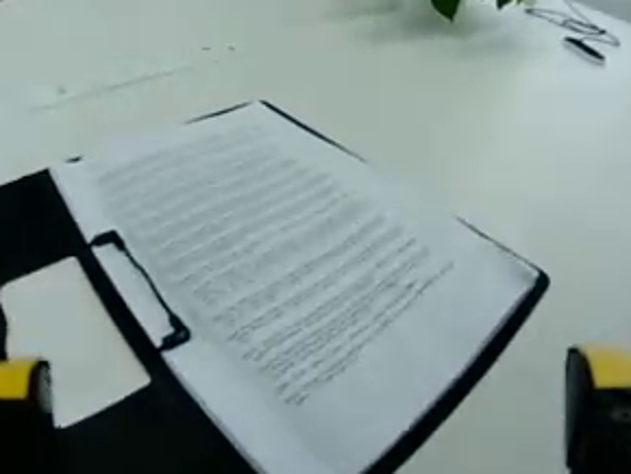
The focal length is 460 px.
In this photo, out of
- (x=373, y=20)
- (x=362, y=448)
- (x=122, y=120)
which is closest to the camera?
(x=362, y=448)

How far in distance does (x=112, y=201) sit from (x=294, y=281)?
13.8 cm

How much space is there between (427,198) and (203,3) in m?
0.615

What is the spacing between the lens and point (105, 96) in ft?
1.387

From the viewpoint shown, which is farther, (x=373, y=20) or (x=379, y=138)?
(x=373, y=20)

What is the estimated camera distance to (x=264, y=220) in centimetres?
29.4

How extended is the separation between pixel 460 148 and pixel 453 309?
21.4 cm

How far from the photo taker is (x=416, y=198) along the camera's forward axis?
1.077 feet

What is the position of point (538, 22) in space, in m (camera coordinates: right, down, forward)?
(0.565, -0.509, 0.950)

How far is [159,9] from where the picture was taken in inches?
26.81

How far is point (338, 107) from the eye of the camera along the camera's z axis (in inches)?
17.78

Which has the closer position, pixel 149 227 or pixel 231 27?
pixel 149 227

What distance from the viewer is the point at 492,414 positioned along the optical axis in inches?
8.43

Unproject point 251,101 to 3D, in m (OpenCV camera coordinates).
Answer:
(-0.063, -0.132, 0.431)

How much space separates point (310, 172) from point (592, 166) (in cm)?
31.0

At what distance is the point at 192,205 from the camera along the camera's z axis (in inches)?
11.70

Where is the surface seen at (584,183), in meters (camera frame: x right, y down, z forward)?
(0.263, -0.041, 0.391)

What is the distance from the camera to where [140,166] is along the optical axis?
0.320 m

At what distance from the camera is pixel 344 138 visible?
0.405m

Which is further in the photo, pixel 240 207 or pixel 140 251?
pixel 240 207

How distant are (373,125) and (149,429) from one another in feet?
1.114

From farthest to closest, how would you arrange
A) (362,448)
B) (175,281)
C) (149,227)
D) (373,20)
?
(373,20)
(149,227)
(175,281)
(362,448)

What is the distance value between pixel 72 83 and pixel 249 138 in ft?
0.800
